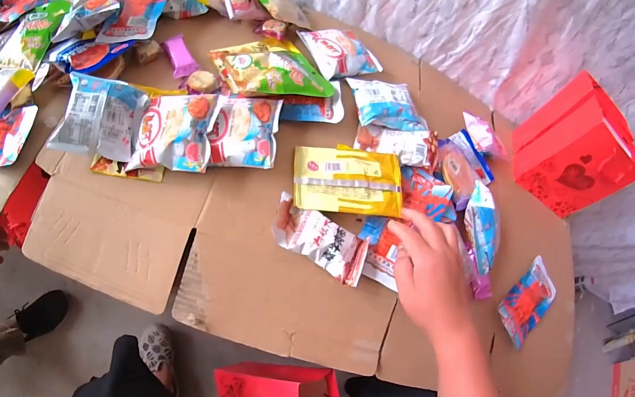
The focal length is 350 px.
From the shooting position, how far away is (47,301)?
66.2 cm

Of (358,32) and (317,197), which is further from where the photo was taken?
(358,32)

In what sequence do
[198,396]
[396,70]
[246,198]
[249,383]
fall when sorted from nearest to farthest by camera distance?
[246,198] < [249,383] < [396,70] < [198,396]

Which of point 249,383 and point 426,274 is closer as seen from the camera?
point 426,274

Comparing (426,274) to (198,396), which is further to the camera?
(198,396)

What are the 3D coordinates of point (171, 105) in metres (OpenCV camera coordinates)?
(-0.187, -0.125, 0.416)

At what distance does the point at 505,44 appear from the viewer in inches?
23.77

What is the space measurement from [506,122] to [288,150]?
606mm

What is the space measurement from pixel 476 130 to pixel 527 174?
0.159 m

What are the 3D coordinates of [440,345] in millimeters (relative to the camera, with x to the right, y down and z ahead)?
(137, 155, 336)

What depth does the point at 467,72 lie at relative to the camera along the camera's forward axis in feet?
2.304

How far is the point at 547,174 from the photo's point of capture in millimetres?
624

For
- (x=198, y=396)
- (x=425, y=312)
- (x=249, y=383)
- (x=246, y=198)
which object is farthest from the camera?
(x=198, y=396)

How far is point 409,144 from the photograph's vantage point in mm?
518

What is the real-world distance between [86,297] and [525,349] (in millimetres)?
990

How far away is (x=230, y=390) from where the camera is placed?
564mm

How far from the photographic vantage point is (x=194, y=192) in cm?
42.2

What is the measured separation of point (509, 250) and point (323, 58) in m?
0.483

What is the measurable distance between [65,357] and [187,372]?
33.6 centimetres

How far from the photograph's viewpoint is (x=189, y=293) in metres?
0.385

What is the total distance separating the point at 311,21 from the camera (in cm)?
62.8

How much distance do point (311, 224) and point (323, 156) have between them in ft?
0.364

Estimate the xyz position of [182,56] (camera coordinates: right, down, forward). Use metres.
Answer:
(-0.208, -0.230, 0.491)
